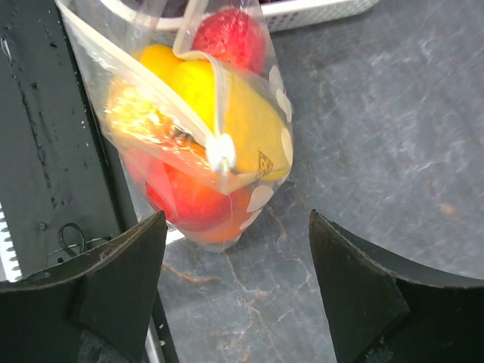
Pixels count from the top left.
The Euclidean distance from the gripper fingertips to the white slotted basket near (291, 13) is 24.5 centimeters.
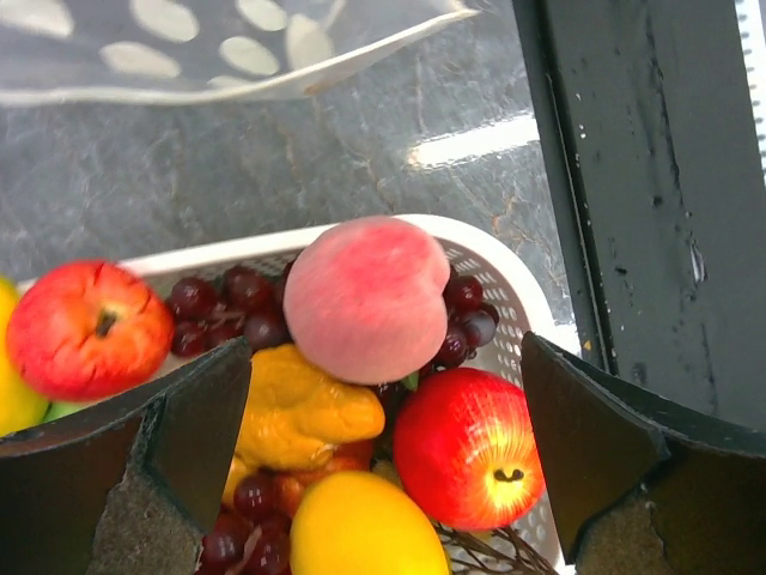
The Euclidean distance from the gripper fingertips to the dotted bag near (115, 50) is 31.5 centimeters.
